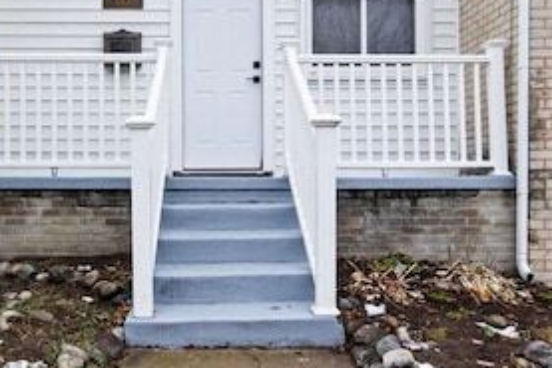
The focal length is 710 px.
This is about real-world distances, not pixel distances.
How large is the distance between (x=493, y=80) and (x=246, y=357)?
3.27 m

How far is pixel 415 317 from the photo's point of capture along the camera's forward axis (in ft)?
15.5

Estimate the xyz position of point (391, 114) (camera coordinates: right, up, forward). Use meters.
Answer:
(1.13, 0.69, 7.04)

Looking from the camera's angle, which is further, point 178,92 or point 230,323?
point 178,92

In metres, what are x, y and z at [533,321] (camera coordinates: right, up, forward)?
(1.74, -0.93, 4.92)

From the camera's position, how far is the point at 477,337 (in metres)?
4.45

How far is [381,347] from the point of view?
3972 millimetres

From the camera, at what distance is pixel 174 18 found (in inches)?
285

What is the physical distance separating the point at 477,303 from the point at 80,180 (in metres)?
3.24

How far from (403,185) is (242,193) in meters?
1.31

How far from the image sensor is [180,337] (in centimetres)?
415

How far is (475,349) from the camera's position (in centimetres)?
420

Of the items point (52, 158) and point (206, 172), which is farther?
point (206, 172)

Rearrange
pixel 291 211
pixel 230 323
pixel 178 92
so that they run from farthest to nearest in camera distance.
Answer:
pixel 178 92
pixel 291 211
pixel 230 323

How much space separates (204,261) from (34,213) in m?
1.78

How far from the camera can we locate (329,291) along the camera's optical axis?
14.2 ft

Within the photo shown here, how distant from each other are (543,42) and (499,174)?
3.64ft

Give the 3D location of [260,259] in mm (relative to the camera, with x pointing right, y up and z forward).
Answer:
(-119, -531, 4965)

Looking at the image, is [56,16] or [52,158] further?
[56,16]

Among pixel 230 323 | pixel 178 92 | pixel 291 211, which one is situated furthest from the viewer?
pixel 178 92

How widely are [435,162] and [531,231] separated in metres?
0.93

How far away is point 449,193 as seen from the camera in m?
5.82

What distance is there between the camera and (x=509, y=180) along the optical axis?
229 inches
